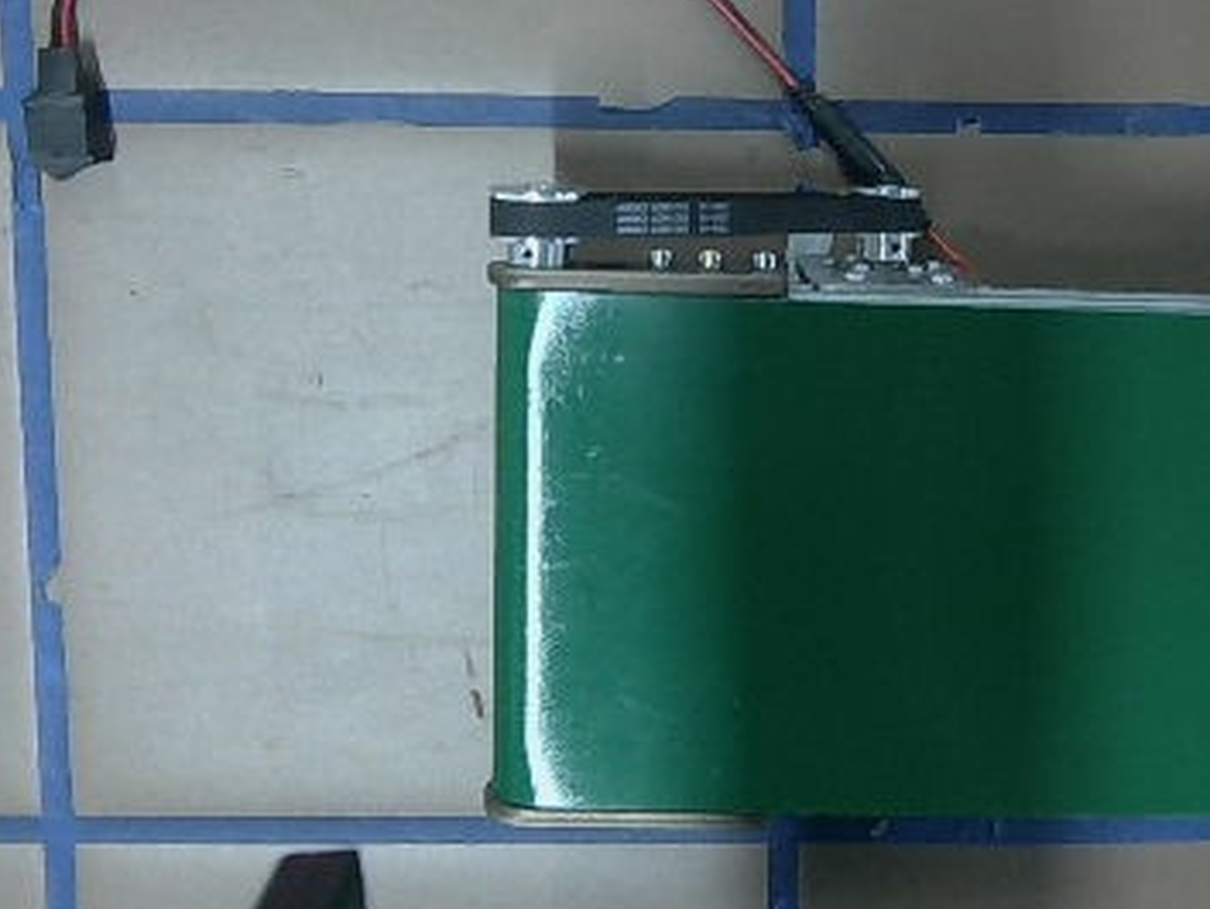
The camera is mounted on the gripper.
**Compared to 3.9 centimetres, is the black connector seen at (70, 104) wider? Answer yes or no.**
No.

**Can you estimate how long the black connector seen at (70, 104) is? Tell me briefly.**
Measured along its longest side, the black connector seen at (70, 104) is about 3.7 centimetres.

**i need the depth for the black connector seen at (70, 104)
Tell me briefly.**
The black connector seen at (70, 104) appears at a camera distance of 47.2 centimetres.

